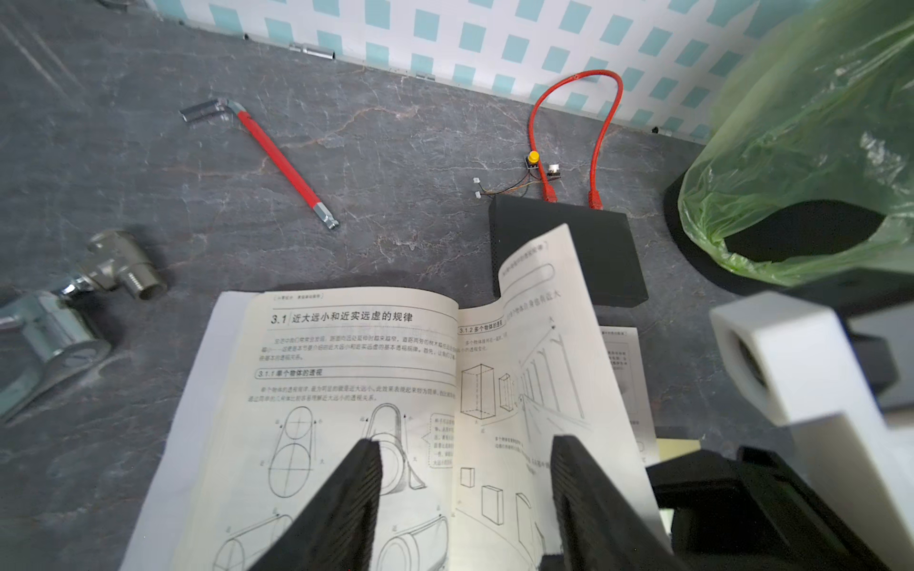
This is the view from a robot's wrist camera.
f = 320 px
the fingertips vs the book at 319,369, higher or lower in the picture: lower
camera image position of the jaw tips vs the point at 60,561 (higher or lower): higher
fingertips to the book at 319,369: 187 mm
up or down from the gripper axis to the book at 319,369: down
